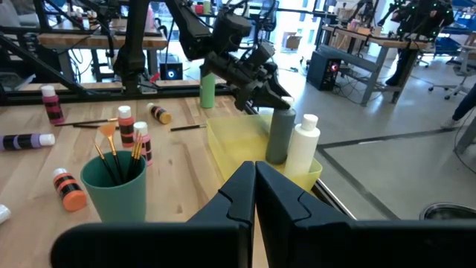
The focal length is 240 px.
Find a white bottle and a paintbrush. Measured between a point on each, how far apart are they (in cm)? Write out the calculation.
White bottle: pixel (306, 133), depth ≈ 45.1 cm
Paintbrush: pixel (101, 155), depth ≈ 36.4 cm
Offset in the image plane ≈ 33.6 cm
Depth offset = 45.1 - 36.4 = 8.7 cm
Total distance = √(offset in the image plane² + depth offset²) = √(33.6² + 8.7²) = 34.7 cm
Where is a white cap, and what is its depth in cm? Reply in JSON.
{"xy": [47, 138], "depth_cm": 55.0}
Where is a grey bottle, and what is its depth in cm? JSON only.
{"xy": [283, 115], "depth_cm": 51.5}
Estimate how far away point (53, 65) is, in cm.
162.5
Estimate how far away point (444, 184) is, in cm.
191.6
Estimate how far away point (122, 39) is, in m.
1.603
